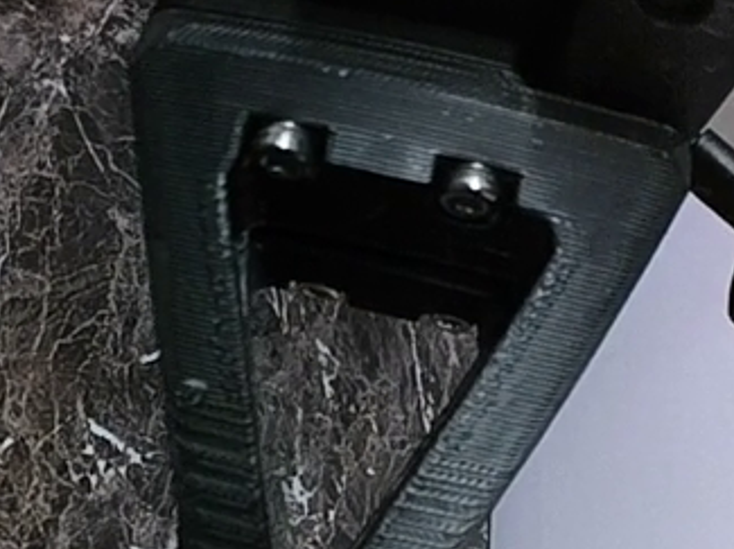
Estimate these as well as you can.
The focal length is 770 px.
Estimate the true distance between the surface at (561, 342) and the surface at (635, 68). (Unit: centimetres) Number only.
3.0
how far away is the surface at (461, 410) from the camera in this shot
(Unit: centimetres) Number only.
7.8
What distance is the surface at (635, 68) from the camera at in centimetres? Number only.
7.6
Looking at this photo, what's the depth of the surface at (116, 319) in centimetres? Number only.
42.6
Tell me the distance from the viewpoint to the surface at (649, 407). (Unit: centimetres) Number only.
67.3
